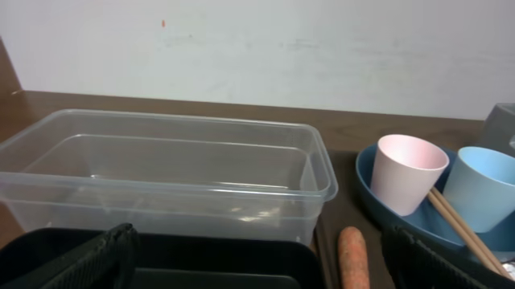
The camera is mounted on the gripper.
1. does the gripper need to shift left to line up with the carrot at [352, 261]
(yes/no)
No
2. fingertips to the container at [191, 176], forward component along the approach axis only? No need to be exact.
24 cm.
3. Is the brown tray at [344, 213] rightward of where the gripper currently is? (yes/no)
Yes
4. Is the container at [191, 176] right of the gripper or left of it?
Left, that's it.
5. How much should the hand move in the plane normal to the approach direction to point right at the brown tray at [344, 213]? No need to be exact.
The gripper should go 11 cm right and 15 cm down.
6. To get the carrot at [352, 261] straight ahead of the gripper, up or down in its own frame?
For pointing at the carrot at [352, 261], the required vertical shift in the gripper's own frame is down.
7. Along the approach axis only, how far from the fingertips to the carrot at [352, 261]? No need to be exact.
The carrot at [352, 261] is 10 cm ahead.
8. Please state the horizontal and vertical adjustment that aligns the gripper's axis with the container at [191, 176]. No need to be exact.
In the end effector's frame, pointing the fingers straight at the container at [191, 176] calls for a shift of 9 cm left and 13 cm down.
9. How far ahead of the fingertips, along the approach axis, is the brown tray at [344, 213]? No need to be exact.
Around 19 cm to go.
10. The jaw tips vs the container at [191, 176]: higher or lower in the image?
In the image, the jaw tips appear lower than the container at [191, 176].
